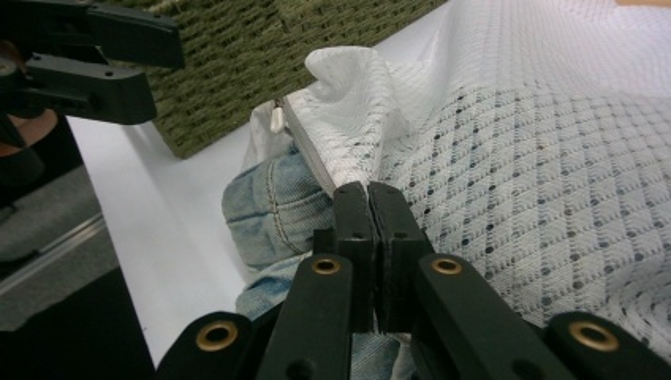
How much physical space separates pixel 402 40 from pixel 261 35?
163 mm

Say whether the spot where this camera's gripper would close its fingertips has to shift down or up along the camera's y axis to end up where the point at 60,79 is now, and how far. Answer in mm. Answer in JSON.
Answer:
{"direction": "up", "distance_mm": 50}

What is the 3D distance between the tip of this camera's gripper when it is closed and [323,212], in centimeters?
4.7

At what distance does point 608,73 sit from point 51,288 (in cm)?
146.2

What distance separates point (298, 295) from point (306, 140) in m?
0.104

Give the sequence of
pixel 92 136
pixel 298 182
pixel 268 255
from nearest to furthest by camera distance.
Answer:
pixel 298 182
pixel 268 255
pixel 92 136

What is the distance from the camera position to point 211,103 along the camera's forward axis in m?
0.309

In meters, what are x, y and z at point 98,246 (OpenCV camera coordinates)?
(-0.816, 0.196, 1.181)

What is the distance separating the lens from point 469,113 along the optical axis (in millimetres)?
161

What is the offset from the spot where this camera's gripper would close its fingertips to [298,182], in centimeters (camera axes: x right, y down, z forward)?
(-2.5, -1.0, 4.2)

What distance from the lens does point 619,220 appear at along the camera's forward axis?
101 millimetres

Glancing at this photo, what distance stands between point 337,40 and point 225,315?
342 millimetres

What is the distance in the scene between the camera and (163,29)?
6.49 inches

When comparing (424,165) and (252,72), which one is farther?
(252,72)

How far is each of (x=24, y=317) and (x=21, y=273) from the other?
0.172 metres

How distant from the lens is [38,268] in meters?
1.158

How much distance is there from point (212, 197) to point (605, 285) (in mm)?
257

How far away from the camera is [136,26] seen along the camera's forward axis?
0.539 ft

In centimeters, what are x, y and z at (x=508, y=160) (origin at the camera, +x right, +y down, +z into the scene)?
(6.6, -1.1, 13.0)

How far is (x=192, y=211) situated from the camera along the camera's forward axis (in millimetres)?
275

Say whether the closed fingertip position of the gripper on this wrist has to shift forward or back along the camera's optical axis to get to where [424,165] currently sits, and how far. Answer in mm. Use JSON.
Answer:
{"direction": "forward", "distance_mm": 29}

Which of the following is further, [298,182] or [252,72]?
[252,72]

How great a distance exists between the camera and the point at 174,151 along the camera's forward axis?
31.2 centimetres

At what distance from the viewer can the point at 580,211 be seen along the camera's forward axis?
0.106 meters

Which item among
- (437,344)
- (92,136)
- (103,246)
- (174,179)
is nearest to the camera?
(437,344)

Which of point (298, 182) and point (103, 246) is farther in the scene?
point (103, 246)

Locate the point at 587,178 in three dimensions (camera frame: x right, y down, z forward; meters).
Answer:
(0.086, -0.004, 0.116)
